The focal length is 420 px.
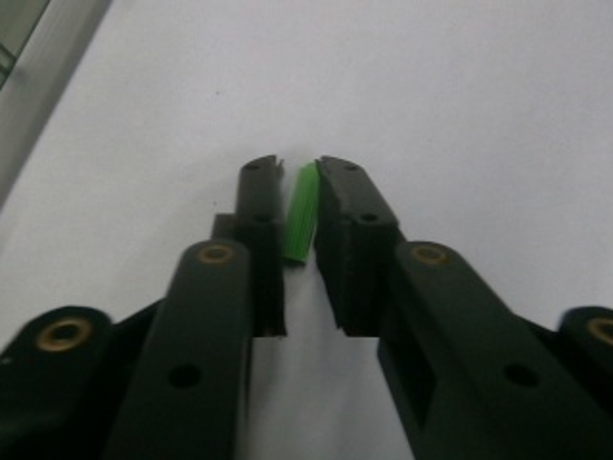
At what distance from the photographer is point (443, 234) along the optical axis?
0.12 meters

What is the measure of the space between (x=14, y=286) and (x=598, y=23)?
18.0 cm

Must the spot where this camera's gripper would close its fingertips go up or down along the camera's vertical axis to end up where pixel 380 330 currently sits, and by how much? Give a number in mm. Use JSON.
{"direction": "down", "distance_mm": 26}

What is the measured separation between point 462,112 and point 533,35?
33 millimetres

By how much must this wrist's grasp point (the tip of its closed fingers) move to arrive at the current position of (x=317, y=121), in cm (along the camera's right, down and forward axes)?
(0.7, -2.5, 0.6)

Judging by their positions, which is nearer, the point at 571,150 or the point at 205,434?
the point at 205,434

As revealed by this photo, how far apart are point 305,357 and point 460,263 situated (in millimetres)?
48

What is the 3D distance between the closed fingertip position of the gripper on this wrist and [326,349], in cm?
3.7

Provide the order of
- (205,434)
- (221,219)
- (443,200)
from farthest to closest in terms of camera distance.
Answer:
(443,200), (221,219), (205,434)

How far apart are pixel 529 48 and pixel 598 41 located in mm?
22

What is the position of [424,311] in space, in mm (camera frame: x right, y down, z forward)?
(18, 13, 67)

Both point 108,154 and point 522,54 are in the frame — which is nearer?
point 108,154

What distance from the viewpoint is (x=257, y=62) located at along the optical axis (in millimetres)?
113

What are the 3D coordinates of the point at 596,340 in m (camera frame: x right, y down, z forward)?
(0.042, 0.016, 0.064)

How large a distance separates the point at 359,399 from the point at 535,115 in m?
0.09

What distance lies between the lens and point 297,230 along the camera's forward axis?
0.328ft

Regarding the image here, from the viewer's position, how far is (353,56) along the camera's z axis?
117 millimetres

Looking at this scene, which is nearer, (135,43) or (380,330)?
(380,330)

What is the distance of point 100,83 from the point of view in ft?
0.35

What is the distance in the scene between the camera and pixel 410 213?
0.378ft

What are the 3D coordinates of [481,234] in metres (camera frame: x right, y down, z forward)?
(0.048, 0.001, 0.118)

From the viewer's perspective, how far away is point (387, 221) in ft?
0.27

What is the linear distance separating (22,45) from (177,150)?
0.05 meters

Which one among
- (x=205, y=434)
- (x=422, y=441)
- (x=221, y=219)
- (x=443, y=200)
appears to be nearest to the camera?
(x=205, y=434)

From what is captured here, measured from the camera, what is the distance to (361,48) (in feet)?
0.39

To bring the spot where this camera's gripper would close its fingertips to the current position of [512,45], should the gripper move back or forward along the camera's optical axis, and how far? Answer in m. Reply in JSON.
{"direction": "forward", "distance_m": 0.018}

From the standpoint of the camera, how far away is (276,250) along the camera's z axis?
82 mm
